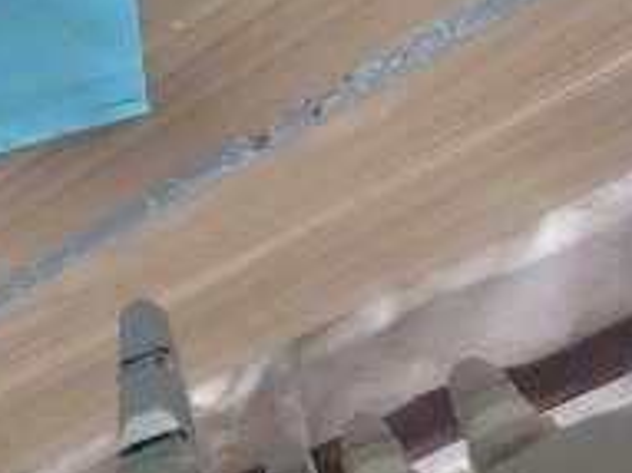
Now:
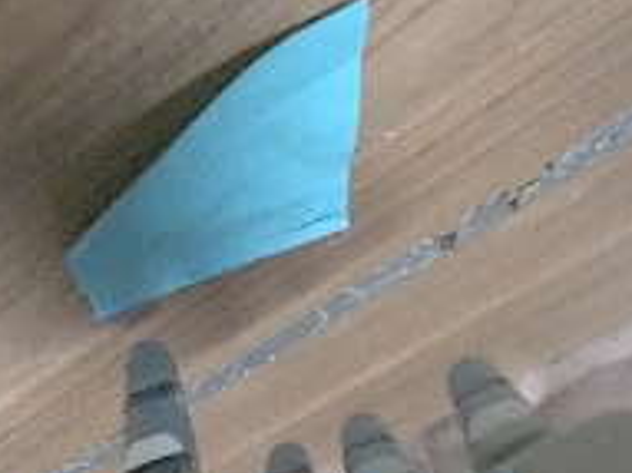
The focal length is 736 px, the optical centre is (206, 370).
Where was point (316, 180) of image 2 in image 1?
[109, 60]
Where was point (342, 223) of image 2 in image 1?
[144, 108]
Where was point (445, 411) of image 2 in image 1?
[306, 325]
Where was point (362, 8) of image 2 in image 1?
out of view
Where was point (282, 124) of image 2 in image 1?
out of view
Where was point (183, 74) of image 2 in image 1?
out of view
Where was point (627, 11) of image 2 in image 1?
out of view
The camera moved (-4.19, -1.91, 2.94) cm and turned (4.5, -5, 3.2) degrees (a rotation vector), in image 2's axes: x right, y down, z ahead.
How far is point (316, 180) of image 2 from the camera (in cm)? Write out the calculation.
Same point in image 1: (109, 60)
Lens distortion: small, but non-square pixels can throw off triangulation
Estimated depth ≈ 19.3 cm
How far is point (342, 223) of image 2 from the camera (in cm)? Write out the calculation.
Same point in image 1: (144, 108)
Lens distortion: small, but non-square pixels can throw off triangulation
Estimated depth ≈ 21.4 cm
